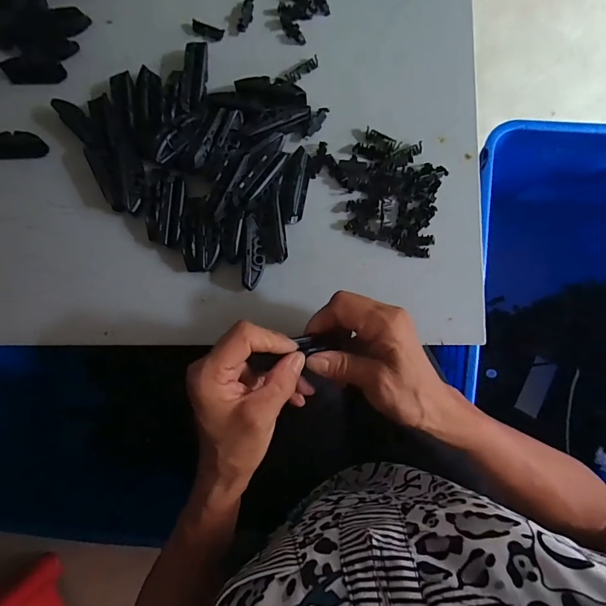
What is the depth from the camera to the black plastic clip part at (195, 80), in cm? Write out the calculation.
Edges: (197, 42), (191, 111)
Actual size across the line of sight ~ 6.9 cm
Size in pixels = sqrt((197 - 191)**2 + (111 - 42)**2) = 69 px
Focal length ~ 390 px
Depth = focal length * actual size / size in pixels = 390 * 6.9 / 69 = 39.0 cm
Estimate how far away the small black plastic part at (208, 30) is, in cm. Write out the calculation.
Edges: (191, 25), (223, 37)
Actual size across the line of sight ~ 3.4 cm
Size in pixels = sqrt((223 - 191)**2 + (37 - 25)**2) = 34 px
Depth = focal length * actual size / size in pixels = 390 * 3.4 / 34 = 39.0 cm
